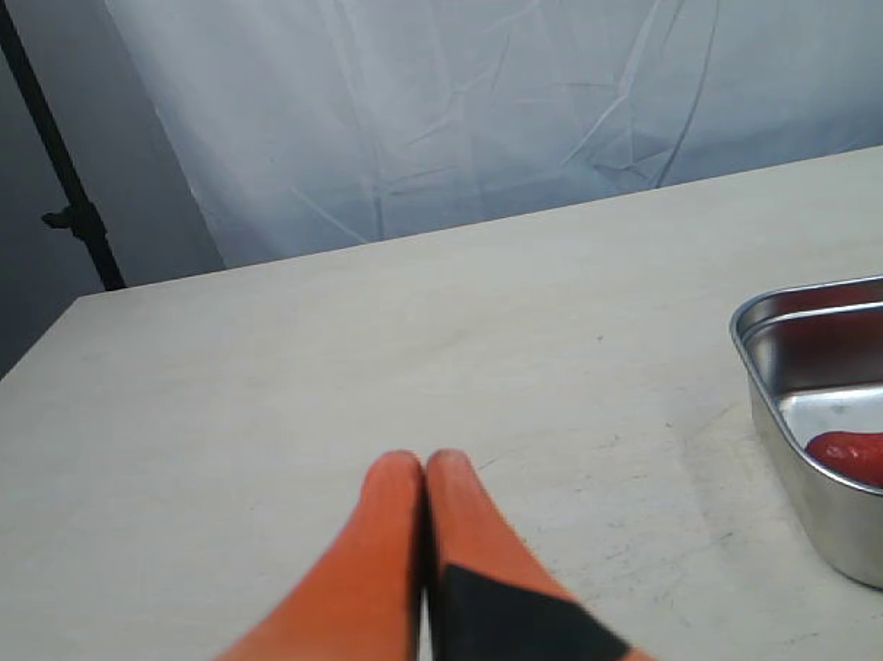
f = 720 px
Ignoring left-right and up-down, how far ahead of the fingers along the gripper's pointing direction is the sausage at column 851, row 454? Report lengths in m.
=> ~0.186 metres
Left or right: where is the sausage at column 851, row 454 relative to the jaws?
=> Right
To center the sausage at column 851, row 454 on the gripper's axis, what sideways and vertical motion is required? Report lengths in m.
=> 0.197 metres right, then 0.103 metres down
